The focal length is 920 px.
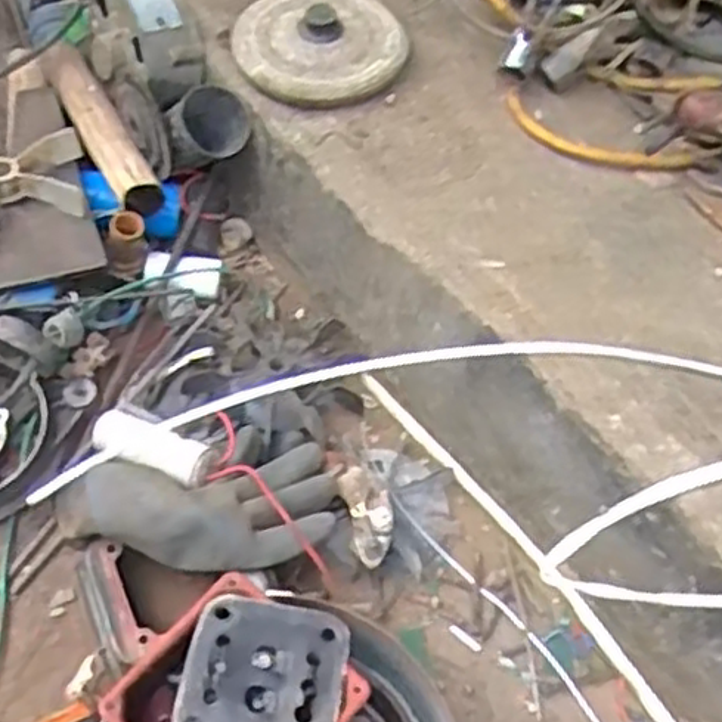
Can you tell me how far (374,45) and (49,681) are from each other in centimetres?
55.1

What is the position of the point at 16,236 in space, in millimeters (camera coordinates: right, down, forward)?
(-286, -103, 752)

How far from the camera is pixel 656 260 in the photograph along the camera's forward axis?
2.139ft

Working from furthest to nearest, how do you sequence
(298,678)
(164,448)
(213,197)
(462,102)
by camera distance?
(213,197) > (462,102) > (164,448) > (298,678)

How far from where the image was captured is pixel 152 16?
2.534 feet

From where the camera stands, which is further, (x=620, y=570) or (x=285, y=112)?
(x=285, y=112)

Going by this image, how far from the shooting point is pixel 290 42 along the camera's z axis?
766 mm

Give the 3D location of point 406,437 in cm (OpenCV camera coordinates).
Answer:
(3.6, 6.1, 73.9)

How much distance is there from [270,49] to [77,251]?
235mm

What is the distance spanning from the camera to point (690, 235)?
2.199 feet

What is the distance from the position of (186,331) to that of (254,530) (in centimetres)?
22.3

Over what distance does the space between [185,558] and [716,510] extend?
32.8 centimetres

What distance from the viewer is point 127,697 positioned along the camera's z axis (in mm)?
510

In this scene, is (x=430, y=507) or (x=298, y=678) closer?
(x=298, y=678)

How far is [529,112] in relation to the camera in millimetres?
738

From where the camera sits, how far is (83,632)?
2.088ft

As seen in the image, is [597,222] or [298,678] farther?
[597,222]

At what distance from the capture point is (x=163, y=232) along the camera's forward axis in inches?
32.52

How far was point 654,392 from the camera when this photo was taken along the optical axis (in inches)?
22.80

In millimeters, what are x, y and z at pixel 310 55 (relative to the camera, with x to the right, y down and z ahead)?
(-42, -253, 759)

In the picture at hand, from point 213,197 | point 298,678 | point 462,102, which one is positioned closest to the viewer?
point 298,678

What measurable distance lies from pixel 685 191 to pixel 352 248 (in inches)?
9.95

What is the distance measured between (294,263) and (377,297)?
0.444 ft
